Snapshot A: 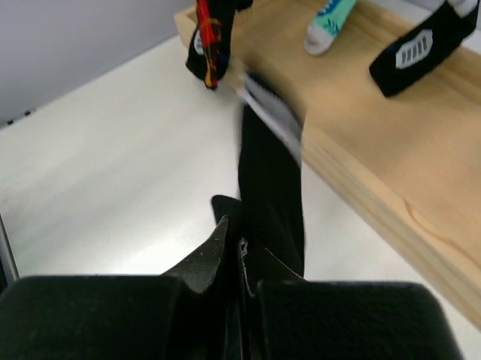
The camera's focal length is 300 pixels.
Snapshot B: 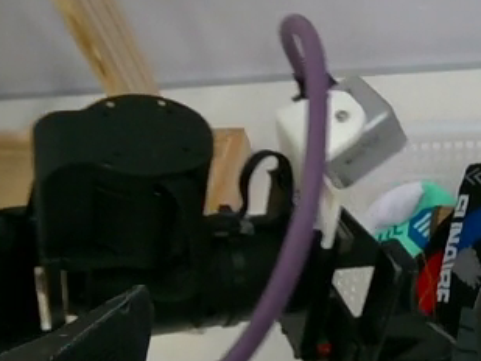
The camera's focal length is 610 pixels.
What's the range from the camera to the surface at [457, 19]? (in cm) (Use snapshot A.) 29.8 centimeters
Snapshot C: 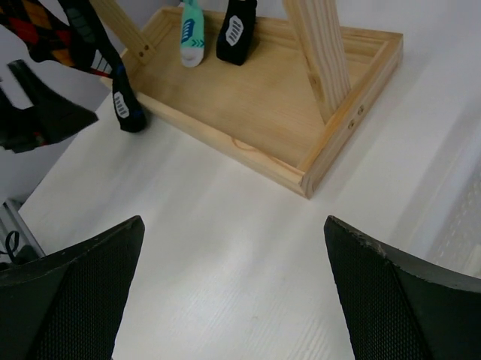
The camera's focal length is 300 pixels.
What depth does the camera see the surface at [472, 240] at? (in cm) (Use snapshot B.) 45.1 centimeters
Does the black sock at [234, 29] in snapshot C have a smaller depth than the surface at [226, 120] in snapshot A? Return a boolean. False
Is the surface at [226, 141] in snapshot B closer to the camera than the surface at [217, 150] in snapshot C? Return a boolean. False
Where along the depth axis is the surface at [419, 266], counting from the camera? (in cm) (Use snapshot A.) 27.1 centimeters
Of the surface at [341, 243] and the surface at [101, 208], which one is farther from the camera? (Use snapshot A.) The surface at [101, 208]
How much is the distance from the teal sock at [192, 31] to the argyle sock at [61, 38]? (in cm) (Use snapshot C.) 23.5 centimeters
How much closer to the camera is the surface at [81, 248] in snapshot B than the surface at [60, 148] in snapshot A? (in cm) 15.7 centimeters
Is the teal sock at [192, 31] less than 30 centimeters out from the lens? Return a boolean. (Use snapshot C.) False
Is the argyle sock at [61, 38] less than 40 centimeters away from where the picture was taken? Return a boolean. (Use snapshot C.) False
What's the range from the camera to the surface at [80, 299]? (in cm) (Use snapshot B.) 26.9 centimeters
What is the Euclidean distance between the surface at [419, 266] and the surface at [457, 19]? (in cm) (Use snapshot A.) 25.2 centimeters
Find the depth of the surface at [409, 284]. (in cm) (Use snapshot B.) 28.3 centimeters
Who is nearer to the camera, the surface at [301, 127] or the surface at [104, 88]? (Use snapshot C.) The surface at [301, 127]
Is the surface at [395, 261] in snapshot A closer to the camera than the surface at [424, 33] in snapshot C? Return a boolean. True
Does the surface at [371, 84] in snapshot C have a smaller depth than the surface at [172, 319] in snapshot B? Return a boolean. False
